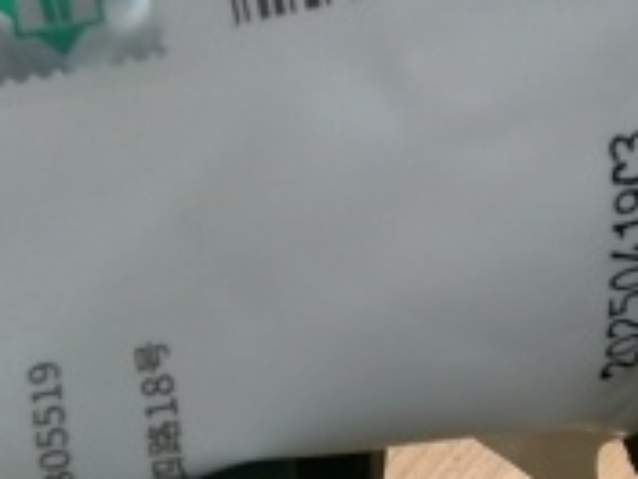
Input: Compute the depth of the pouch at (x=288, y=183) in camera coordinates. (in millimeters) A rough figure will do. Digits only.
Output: 56
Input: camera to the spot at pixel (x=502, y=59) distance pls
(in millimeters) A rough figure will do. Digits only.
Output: 53
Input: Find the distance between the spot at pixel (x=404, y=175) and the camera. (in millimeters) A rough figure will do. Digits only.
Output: 55
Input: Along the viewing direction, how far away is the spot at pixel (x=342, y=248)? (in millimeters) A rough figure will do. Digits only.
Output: 57
